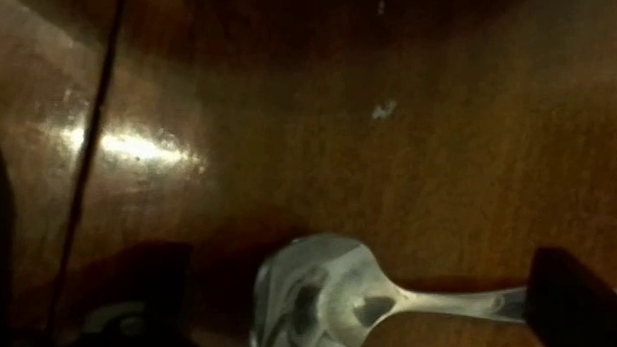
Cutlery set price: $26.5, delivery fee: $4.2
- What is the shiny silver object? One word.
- Spoon
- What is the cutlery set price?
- $26.5
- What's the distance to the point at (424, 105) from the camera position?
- 214 mm.
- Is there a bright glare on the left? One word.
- Yes
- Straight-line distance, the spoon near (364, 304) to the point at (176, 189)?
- 68 mm.
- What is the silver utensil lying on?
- A brown wooden surface
